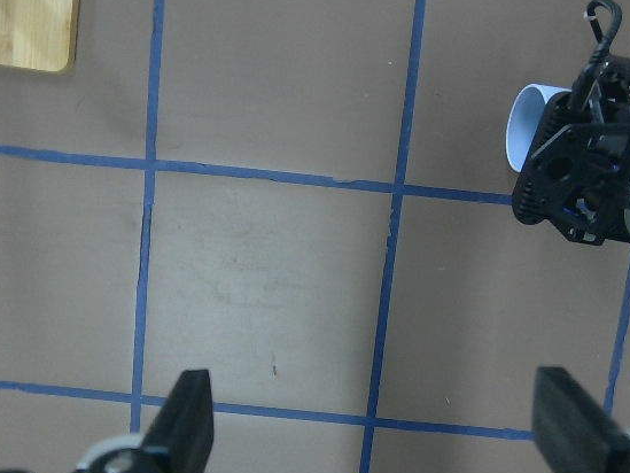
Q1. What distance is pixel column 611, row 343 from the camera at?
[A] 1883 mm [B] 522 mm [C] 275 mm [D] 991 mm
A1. B

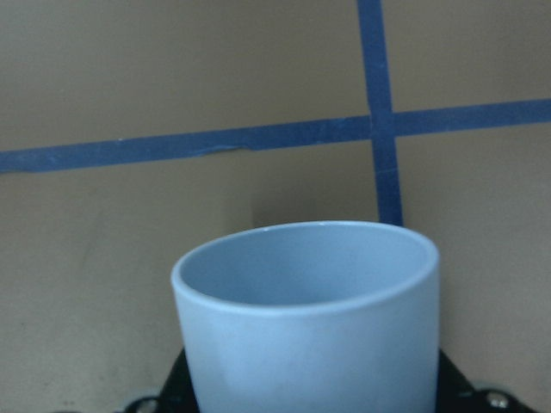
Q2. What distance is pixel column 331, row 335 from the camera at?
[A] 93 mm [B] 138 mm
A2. A

